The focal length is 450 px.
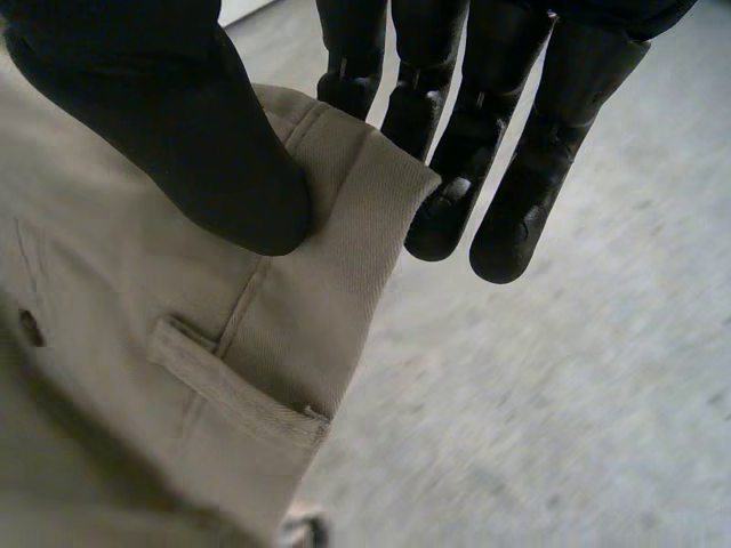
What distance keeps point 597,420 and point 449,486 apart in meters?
0.209

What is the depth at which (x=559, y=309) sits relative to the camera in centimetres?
63.1

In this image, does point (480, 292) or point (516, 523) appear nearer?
point (516, 523)

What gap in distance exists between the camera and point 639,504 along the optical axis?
1.682ft

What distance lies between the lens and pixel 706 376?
1.926ft

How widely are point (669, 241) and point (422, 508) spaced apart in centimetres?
54.6

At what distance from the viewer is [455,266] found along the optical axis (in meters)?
0.659

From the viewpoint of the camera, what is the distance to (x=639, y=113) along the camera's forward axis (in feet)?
2.689

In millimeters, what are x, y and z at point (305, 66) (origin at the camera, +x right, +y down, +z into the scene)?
(-110, -399, 879)

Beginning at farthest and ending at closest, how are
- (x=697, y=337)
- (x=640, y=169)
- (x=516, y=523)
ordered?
(x=640, y=169) > (x=697, y=337) > (x=516, y=523)

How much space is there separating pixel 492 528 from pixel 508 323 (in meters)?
0.252

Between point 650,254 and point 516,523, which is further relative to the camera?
point 650,254

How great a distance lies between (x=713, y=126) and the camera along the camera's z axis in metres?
0.806

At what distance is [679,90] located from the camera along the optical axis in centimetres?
85.0

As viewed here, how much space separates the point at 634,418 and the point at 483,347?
202mm

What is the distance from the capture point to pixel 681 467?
0.532 metres

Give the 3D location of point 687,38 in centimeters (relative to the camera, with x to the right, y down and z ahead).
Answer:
(67.5, -48.2, 92.5)
